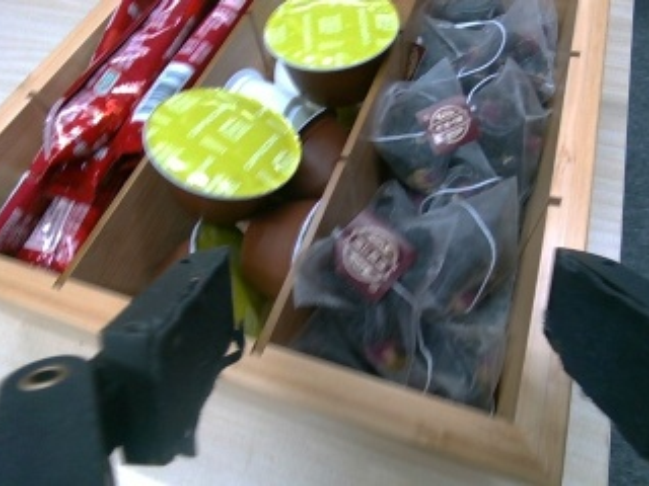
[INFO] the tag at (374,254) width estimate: 0.024 meters
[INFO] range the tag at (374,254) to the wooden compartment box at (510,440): 0.066 meters
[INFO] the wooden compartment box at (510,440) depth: 0.105 meters
